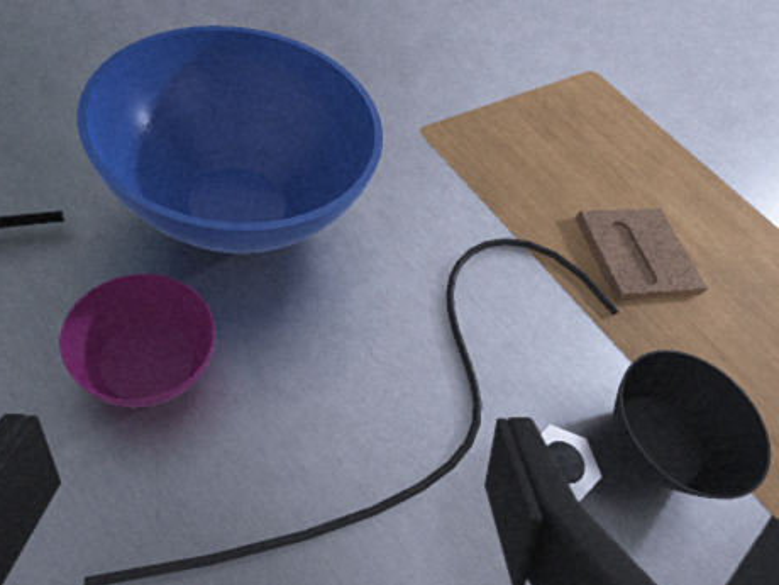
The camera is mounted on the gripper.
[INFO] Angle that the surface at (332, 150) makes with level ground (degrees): 55°
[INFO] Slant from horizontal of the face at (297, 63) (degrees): 75°
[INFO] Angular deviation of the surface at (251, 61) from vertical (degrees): 21°
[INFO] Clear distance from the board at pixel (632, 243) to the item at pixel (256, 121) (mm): 188mm
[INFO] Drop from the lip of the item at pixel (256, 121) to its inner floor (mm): 75mm
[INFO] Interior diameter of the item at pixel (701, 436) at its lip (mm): 87mm
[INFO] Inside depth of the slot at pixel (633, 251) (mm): 4mm
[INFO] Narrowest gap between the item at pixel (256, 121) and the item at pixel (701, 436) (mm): 186mm
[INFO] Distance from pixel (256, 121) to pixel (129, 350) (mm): 191mm
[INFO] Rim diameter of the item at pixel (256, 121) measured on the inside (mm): 166mm
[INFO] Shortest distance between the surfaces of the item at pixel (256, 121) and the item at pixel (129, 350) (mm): 22mm
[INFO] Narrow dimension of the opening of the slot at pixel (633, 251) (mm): 16mm
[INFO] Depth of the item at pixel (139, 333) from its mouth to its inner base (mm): 30mm
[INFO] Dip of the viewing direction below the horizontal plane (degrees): 53°
